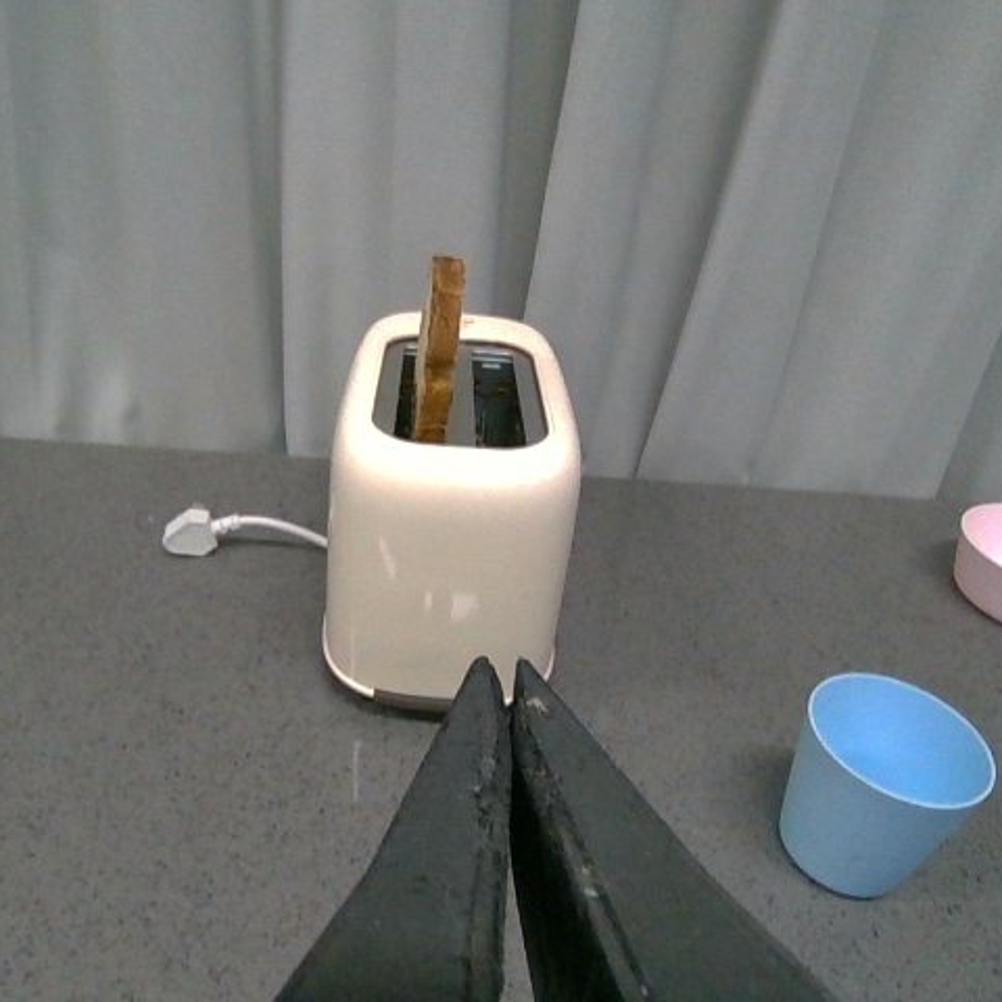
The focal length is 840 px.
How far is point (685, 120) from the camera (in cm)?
58.2
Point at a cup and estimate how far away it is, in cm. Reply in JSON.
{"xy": [881, 829], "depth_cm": 35.5}
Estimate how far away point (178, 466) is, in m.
0.708
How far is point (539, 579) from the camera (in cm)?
43.1
